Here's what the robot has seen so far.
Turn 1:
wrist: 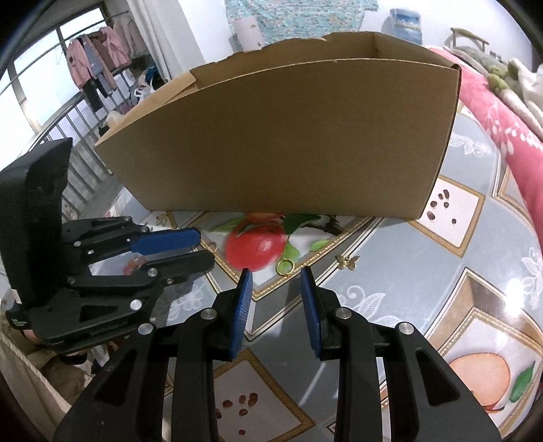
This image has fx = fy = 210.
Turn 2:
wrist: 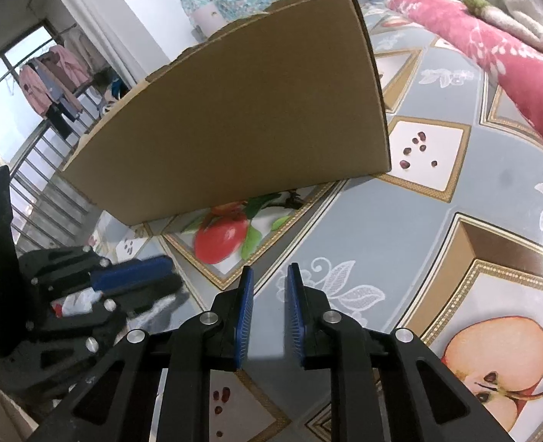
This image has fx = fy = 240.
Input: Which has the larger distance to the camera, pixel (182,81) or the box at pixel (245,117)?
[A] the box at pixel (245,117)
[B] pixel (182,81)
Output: A
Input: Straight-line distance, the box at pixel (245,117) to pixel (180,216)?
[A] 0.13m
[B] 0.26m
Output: A
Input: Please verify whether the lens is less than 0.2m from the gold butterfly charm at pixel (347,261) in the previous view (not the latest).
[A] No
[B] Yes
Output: B
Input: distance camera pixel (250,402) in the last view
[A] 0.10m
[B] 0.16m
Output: A
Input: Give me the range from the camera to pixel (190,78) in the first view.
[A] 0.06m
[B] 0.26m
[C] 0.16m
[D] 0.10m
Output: B
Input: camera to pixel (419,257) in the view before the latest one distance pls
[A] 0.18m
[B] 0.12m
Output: B
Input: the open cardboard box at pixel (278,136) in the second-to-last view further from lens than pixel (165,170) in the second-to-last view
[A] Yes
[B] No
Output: B
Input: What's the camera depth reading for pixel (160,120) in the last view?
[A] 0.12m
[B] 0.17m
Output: A
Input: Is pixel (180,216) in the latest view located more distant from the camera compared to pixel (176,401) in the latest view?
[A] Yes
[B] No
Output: A
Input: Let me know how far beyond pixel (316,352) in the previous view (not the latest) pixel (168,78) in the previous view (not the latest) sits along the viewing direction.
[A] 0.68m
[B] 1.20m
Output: B
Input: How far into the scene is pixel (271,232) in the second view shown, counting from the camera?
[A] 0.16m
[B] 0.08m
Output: A
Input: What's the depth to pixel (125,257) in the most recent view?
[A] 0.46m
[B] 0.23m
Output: B
